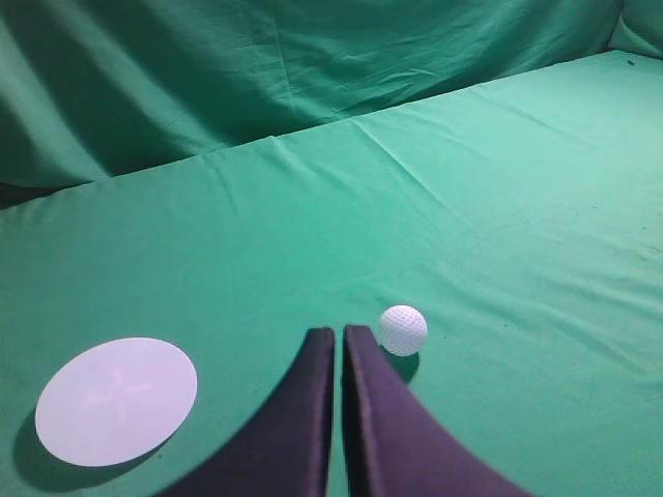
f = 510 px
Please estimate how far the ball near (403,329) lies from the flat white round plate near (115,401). 23.3 cm
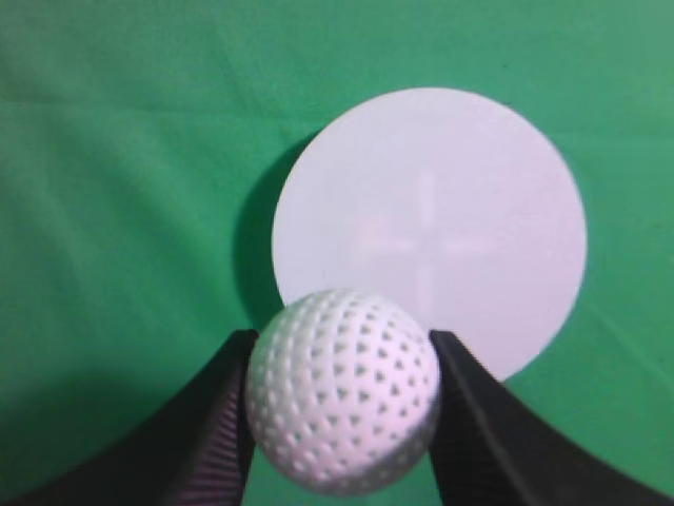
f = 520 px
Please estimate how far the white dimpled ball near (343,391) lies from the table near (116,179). 18.4 cm
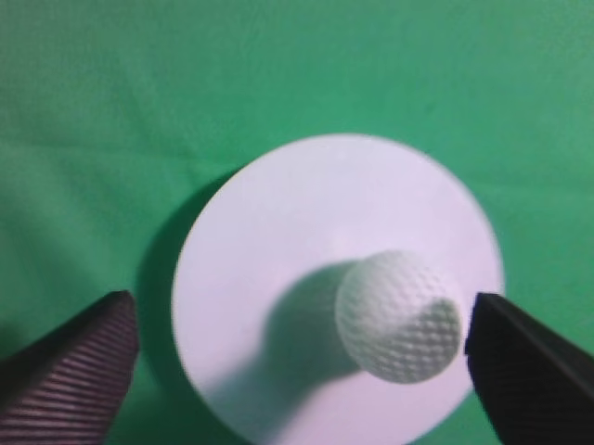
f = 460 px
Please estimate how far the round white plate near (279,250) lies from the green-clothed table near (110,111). 9.1 cm
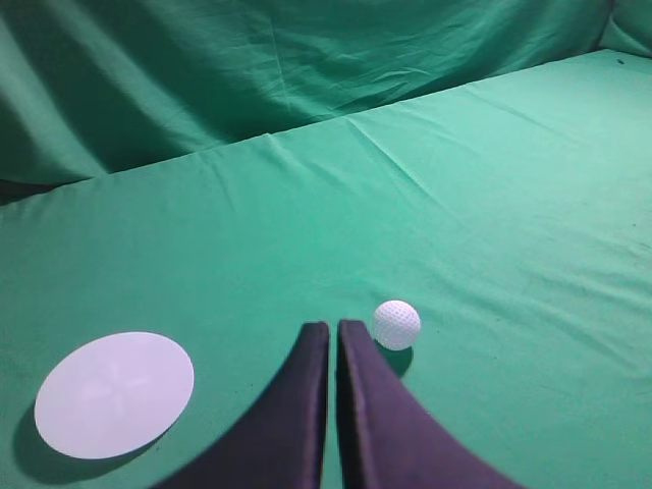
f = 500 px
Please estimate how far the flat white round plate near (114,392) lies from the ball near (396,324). 23.2 cm
